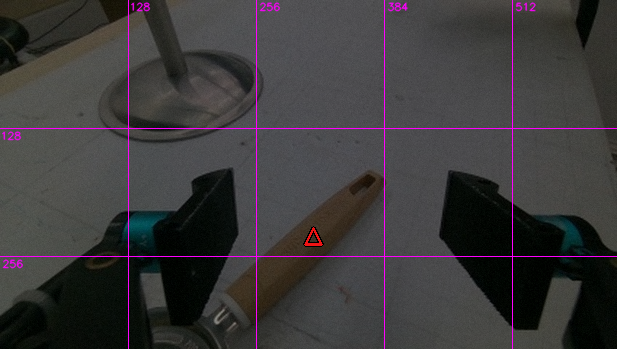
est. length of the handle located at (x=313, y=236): 13 centimeters
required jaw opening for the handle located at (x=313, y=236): 2 centimeters
